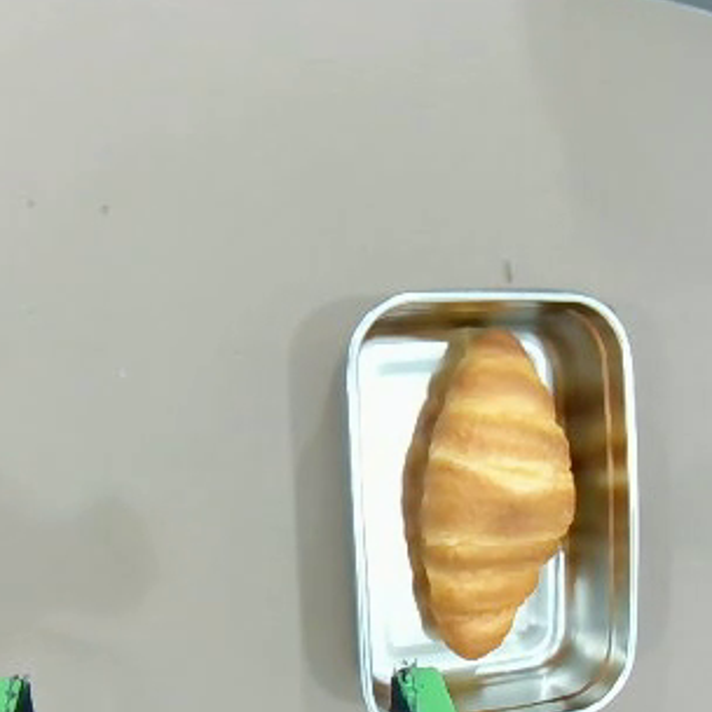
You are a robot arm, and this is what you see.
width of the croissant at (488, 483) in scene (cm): 7.6
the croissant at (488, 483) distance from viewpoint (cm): 34.5
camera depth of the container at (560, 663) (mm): 390
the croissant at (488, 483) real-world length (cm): 13.7
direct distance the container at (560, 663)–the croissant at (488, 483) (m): 0.111
